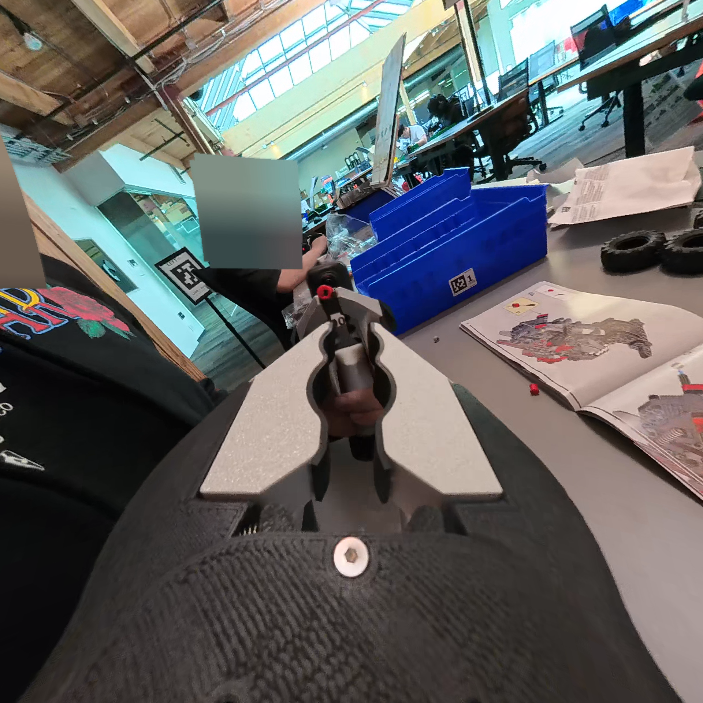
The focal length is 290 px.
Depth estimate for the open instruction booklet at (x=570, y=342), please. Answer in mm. 292
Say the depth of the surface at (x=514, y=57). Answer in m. 4.543
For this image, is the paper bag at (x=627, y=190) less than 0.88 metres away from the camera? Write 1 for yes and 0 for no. 1
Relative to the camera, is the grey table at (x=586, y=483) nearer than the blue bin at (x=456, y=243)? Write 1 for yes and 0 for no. 1
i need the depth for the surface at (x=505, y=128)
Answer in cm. 297.6
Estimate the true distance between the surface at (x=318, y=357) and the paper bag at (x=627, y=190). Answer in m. 0.539
